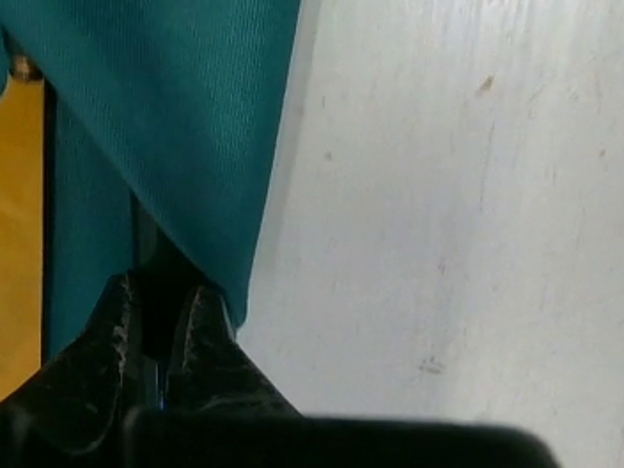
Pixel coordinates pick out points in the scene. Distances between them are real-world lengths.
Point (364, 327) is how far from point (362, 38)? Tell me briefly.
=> Around 2.6 inches.
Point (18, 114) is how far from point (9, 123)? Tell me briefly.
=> Around 0.1 inches.
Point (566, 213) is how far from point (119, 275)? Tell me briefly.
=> Around 3.8 inches.
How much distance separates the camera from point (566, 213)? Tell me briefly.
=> Depth: 6.3 inches.
